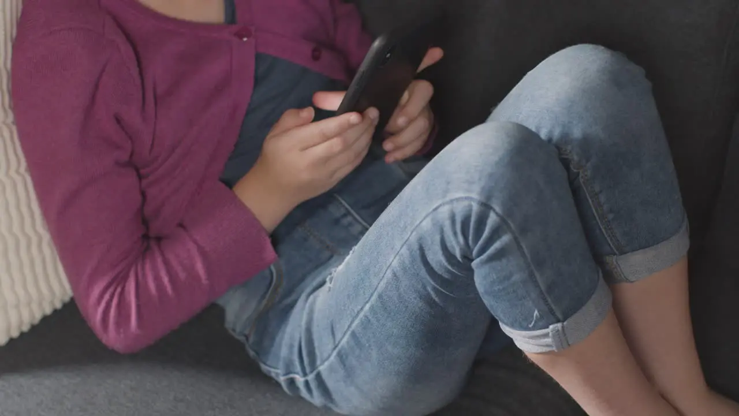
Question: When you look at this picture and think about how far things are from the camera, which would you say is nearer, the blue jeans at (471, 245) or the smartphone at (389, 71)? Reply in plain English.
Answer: The blue jeans at (471, 245) and the smartphone at (389, 71) differ in depth, and the closer of them is the blue jeans.

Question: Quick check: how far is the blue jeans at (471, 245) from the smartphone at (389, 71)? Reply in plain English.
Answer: The direct distance between the blue jeans at (471, 245) and the smartphone at (389, 71) works out to 8.5 inches.

